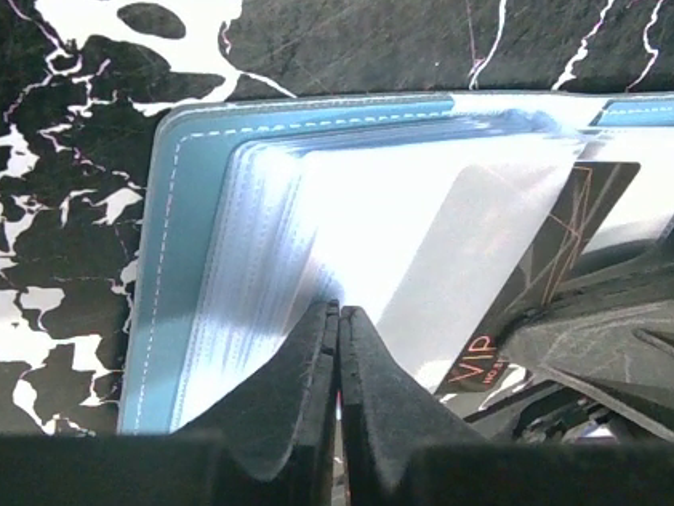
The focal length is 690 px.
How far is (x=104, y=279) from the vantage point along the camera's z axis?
0.131 meters

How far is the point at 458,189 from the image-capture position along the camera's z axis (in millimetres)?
146

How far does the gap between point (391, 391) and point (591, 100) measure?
0.324ft

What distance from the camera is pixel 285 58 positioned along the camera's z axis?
11.0 centimetres

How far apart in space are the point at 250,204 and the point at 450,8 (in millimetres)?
50

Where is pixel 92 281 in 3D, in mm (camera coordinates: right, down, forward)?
(-46, 5, 130)

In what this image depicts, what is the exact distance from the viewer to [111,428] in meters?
0.175

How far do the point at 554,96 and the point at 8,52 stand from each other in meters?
0.110

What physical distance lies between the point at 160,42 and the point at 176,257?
0.153ft

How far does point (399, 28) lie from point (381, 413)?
2.58 inches

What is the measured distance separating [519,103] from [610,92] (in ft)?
0.108

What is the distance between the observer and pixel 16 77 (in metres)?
0.091

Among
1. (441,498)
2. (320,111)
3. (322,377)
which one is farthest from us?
(320,111)

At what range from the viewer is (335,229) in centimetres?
14.1

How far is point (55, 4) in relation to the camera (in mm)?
86

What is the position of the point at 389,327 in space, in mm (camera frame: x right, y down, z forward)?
(13, 18, 172)

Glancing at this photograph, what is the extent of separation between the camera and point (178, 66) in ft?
0.333

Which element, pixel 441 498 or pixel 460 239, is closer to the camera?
pixel 441 498

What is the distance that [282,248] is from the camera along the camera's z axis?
14.0 cm

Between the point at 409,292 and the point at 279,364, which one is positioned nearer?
the point at 279,364

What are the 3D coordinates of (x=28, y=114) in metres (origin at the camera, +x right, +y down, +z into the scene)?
(-0.043, -0.019, 0.096)

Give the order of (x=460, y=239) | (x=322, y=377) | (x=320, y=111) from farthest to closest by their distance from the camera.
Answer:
(x=460, y=239)
(x=320, y=111)
(x=322, y=377)
